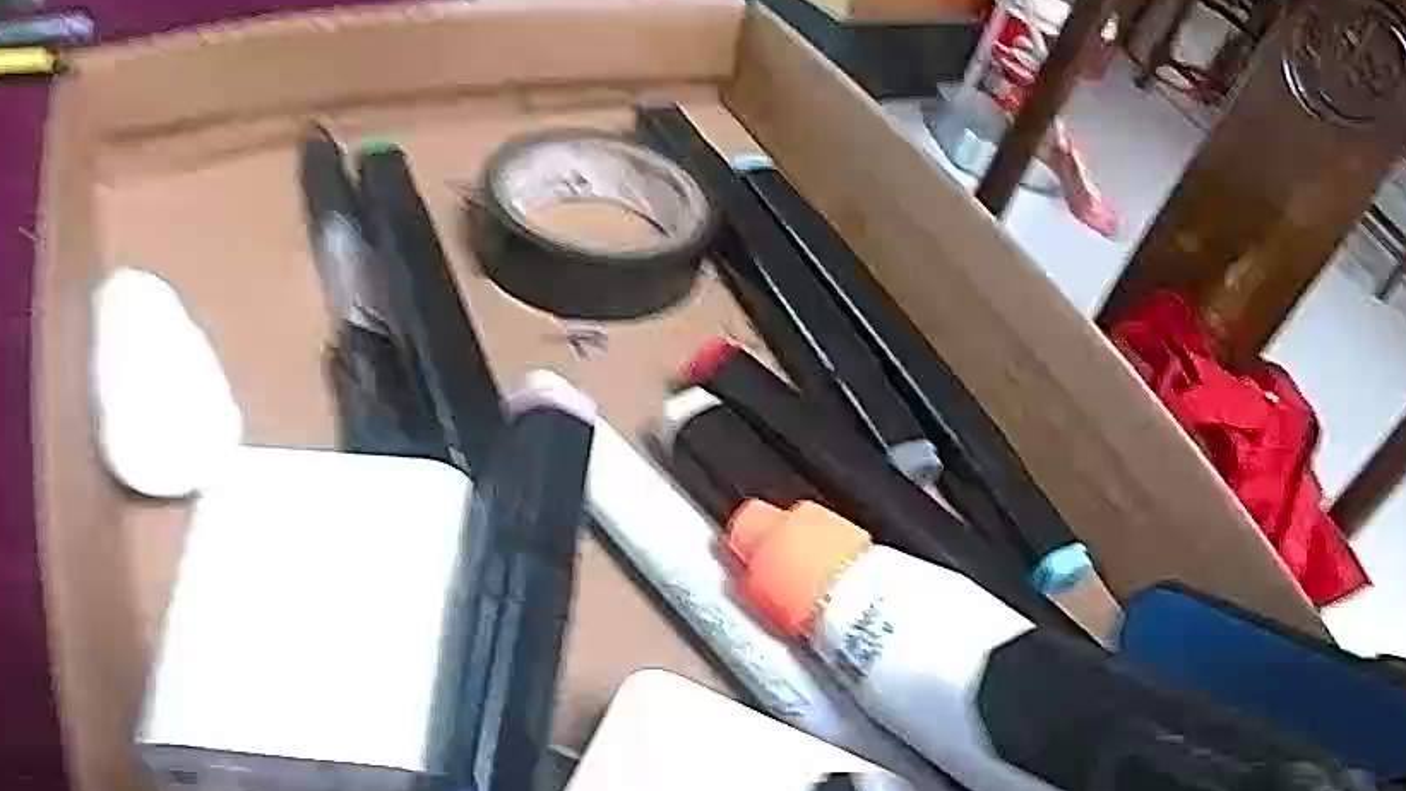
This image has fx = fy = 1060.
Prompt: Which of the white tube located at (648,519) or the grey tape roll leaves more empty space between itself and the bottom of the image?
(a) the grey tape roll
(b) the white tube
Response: (a)

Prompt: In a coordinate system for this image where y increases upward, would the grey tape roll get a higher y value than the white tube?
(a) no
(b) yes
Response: (b)

